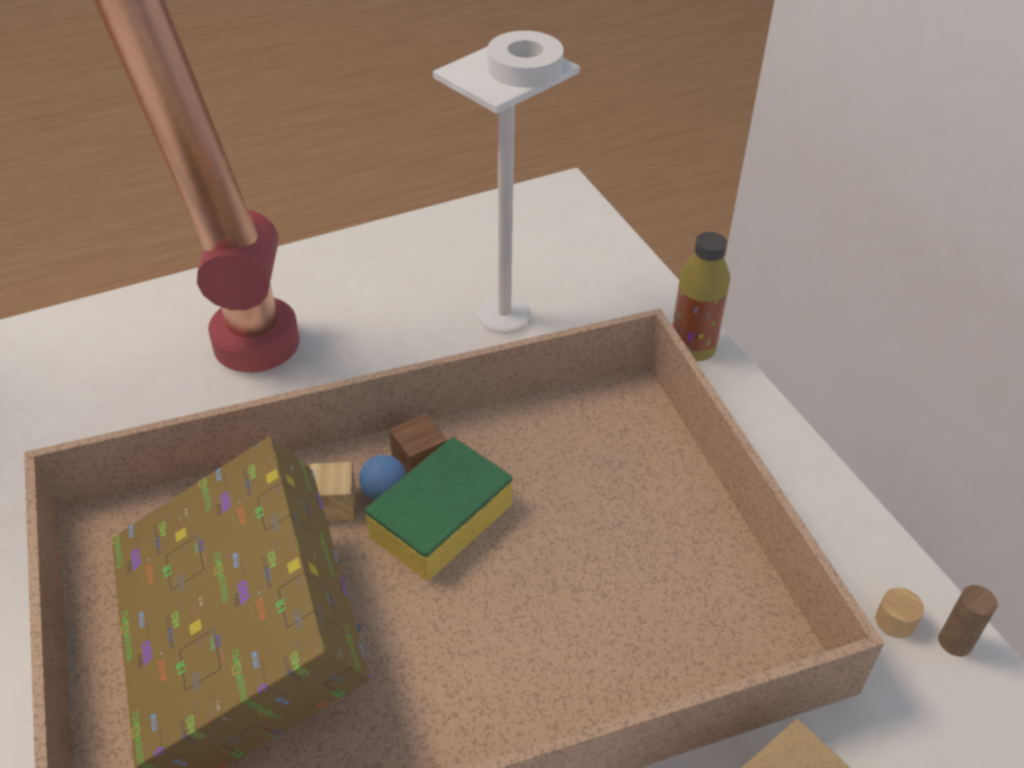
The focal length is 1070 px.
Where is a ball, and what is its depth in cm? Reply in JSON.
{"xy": [380, 475], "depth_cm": 95.3}
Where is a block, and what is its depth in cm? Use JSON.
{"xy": [415, 441], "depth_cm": 98.2}
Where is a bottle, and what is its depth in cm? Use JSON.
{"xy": [702, 296], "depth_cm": 105.9}
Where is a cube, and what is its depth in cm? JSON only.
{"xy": [336, 489], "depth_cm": 94.3}
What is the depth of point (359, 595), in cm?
91.0
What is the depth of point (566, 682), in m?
0.855
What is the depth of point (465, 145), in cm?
309.1
